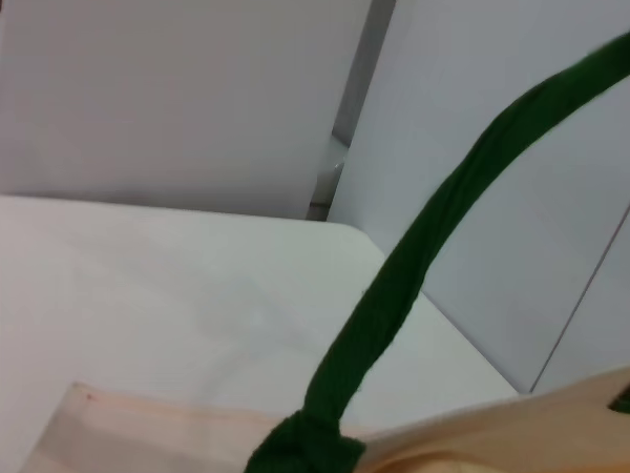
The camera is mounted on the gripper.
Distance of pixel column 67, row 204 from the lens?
That's 66.2 centimeters.
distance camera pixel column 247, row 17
Maybe 70.3 centimeters.
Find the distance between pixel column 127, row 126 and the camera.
It's 69.4 centimeters away.
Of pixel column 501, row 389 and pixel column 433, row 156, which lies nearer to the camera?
Pixel column 501, row 389, I think.
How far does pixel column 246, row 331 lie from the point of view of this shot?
54.3 centimeters from the camera.
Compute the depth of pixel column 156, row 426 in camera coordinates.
Roughly 42.1 centimeters.
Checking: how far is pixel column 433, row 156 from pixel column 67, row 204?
Around 39.2 centimeters, point to point.
